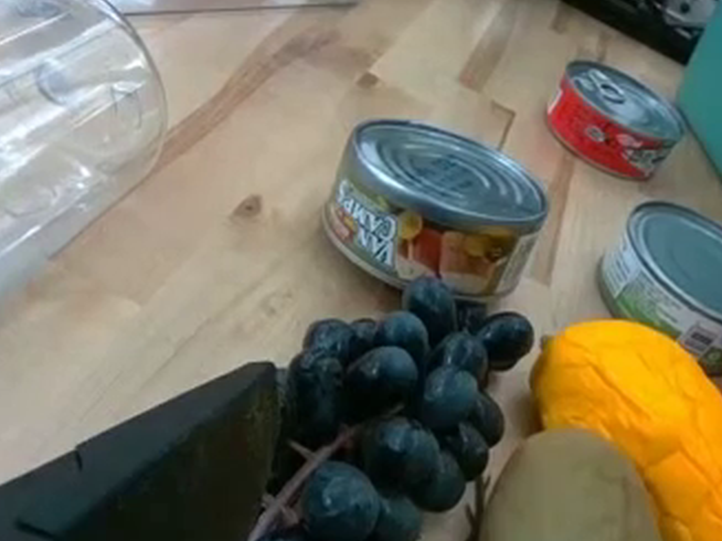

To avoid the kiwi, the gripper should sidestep left.
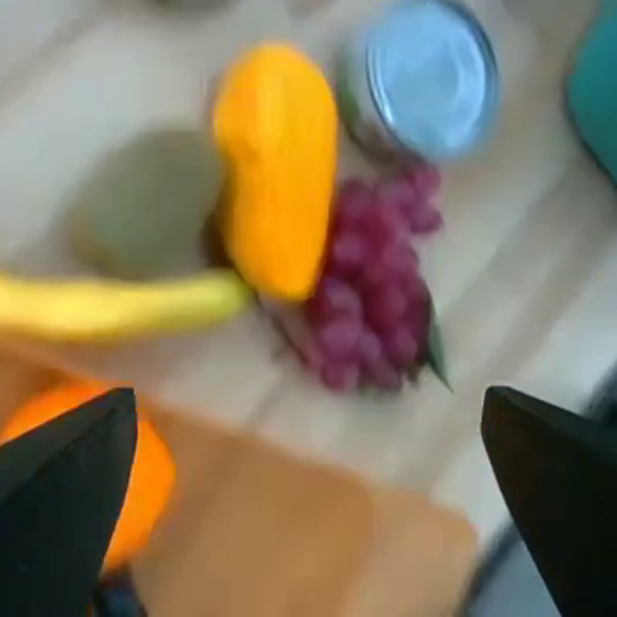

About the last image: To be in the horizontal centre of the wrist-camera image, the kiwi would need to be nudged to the right.
